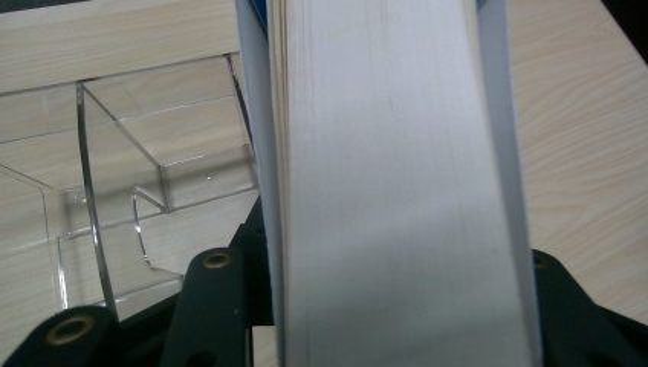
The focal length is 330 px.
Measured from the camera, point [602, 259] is 12.6 in away.
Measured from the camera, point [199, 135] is 12.0 in away.
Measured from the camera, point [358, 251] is 2.4 in away.
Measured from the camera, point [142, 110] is 8.4 in away.
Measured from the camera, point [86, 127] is 6.6 in away.
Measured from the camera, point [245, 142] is 12.1 in away.
